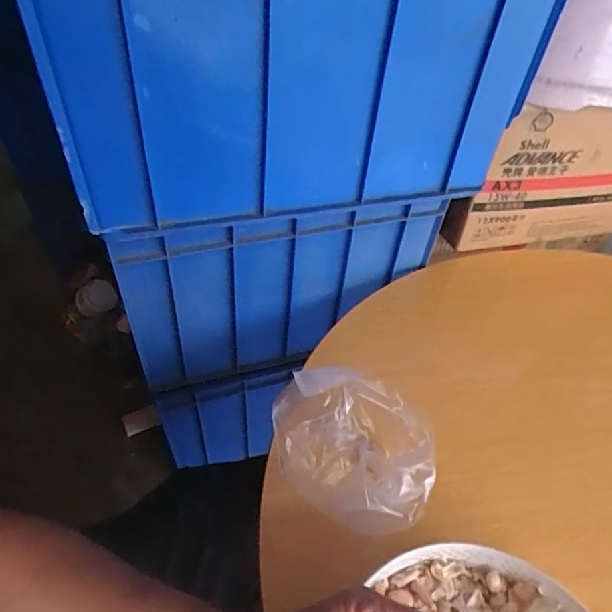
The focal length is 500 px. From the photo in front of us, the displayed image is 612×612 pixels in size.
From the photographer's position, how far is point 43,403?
3.822ft

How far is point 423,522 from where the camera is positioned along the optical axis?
51.1 cm

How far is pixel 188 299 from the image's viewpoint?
0.680 meters

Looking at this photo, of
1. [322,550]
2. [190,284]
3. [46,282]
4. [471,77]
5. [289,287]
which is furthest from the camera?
[46,282]

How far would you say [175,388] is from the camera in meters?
0.808

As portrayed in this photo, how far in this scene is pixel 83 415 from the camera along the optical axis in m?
1.136

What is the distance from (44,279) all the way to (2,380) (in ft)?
1.004

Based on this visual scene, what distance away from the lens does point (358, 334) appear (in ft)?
2.206

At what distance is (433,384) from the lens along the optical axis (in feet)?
2.053

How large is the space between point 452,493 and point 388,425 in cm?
9.5

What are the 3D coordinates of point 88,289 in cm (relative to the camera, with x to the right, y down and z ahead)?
(-54.0, -4.1, 124.1)

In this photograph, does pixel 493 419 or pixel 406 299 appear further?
pixel 406 299

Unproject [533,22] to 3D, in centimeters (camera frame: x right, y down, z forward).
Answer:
(24.4, -30.4, 53.5)

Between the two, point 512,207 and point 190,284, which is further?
point 512,207

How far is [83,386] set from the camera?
1171 millimetres

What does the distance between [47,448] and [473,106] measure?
1.072 m

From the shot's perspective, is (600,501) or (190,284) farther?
(190,284)

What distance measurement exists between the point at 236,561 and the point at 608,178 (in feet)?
2.478

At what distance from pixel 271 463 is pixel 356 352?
188mm

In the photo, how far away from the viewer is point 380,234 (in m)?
0.706

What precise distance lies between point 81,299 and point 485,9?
1.076 m

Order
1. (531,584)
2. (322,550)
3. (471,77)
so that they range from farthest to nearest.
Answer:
(471,77), (322,550), (531,584)

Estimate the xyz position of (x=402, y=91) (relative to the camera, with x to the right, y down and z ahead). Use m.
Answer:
(0.109, -0.241, 0.562)
